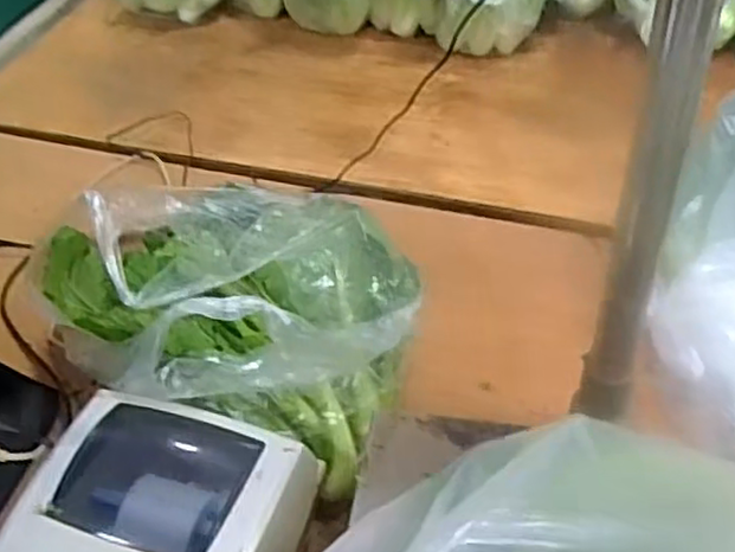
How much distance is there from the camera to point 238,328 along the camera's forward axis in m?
0.680

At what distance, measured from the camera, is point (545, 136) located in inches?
41.91

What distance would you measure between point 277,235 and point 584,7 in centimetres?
70.9

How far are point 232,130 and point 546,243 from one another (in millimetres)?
425

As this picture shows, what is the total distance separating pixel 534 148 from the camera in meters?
1.045

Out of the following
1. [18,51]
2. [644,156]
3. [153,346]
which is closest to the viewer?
[644,156]

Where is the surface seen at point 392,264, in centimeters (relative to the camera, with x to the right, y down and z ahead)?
(2.3, -1.0, 74.9)

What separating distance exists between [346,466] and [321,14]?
2.357 feet

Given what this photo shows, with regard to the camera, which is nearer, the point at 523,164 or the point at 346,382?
the point at 346,382

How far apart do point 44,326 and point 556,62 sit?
77.9 centimetres

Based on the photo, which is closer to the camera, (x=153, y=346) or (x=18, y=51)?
(x=153, y=346)

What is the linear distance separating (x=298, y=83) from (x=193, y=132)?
0.583ft

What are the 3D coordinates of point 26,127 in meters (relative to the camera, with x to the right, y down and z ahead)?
(-0.431, -0.188, 1.038)

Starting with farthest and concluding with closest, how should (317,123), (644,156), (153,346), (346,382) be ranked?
(317,123), (346,382), (153,346), (644,156)

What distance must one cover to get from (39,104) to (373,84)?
1.455 ft

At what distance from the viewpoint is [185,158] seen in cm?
101.8

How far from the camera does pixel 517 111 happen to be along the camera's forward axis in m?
1.101

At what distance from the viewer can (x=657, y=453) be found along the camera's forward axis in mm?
453

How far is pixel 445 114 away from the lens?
3.540 feet

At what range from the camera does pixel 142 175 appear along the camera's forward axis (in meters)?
0.988

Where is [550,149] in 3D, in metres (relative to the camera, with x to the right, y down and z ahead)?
(0.233, -0.160, 1.043)

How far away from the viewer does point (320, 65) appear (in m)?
1.173
